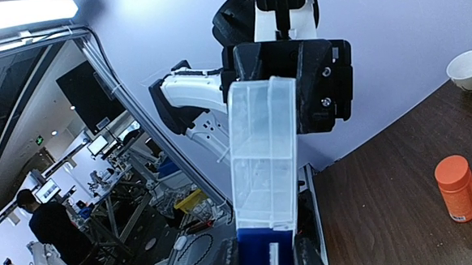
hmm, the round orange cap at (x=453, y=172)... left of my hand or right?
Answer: Right
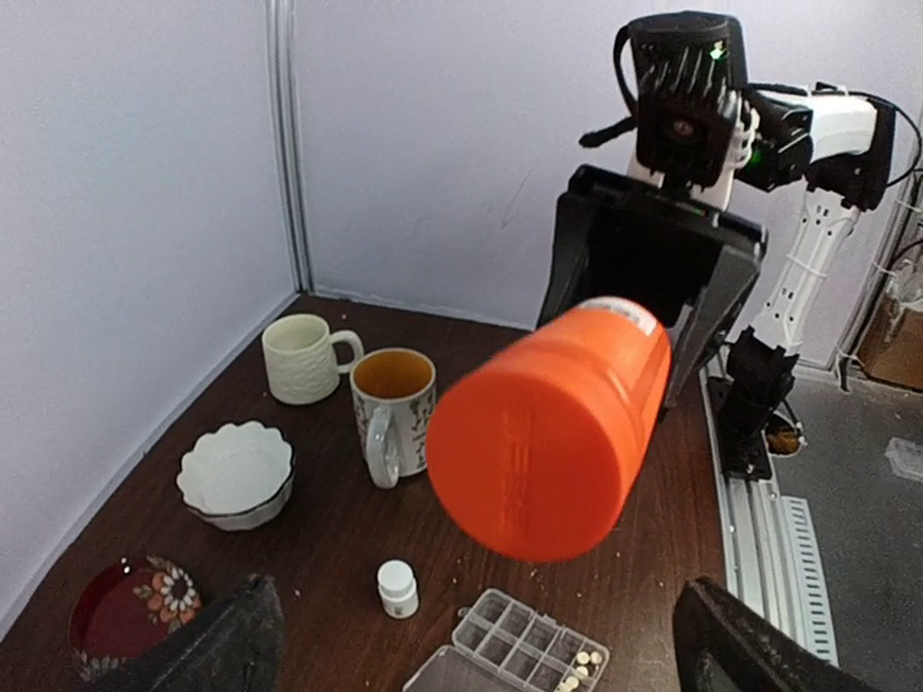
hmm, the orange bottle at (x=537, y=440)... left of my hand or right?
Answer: Right
